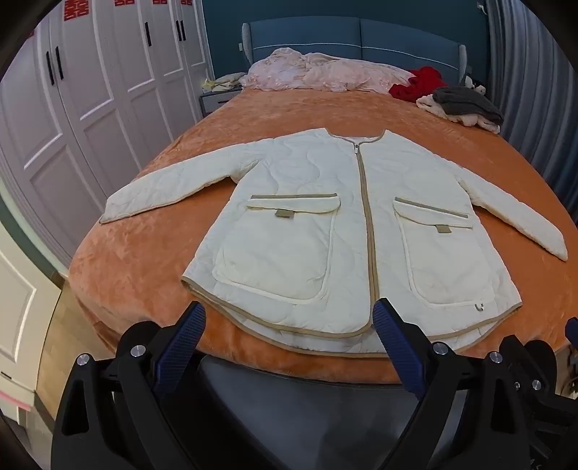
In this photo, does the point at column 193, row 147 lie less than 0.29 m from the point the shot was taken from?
no
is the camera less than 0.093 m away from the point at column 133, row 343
no
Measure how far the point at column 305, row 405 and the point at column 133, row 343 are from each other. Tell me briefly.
roughly 0.236 m
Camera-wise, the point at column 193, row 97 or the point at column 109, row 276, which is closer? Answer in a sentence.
The point at column 109, row 276 is nearer.
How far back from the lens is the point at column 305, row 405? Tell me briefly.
Approximately 0.219 m.
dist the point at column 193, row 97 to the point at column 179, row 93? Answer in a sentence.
It's about 0.210 m.
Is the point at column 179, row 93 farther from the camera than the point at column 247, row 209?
yes
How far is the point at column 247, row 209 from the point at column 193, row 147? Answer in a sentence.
My estimate is 0.455 m.
